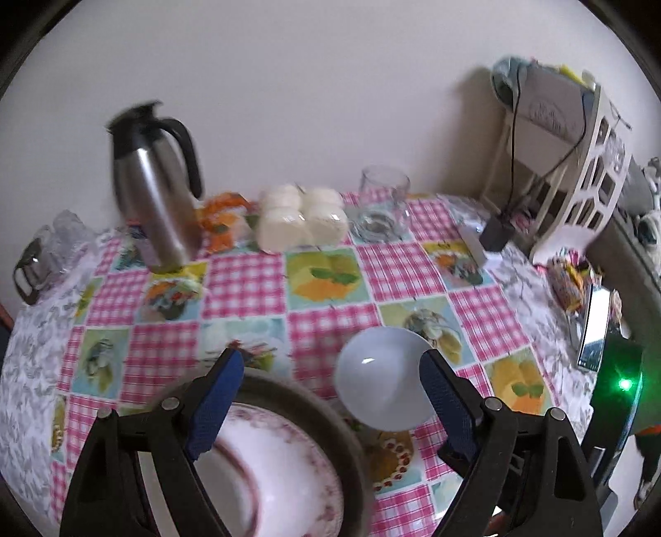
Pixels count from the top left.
Where along the depth axis is point column 495, row 324, counting from the camera? Answer in centimetres. Answer in a sentence. It's roughly 33.6 centimetres from the lens.
Which has more distance from the camera: point column 436, row 362 or point column 435, row 84? Answer in a sentence. It would be point column 435, row 84.
Looking at this photo, is point column 143, row 334 farther from the camera than point column 251, row 429? Yes or no? Yes.
Work out how far point column 310, row 174 is from the camera's viewpoint. Answer in centimetres. Answer in a sentence. The camera is 51.8 centimetres from point column 310, row 174.
Looking at this photo, what's the depth of point column 443, row 486? Answer in centimetres. Tell me briefly. 19.2 centimetres or so.
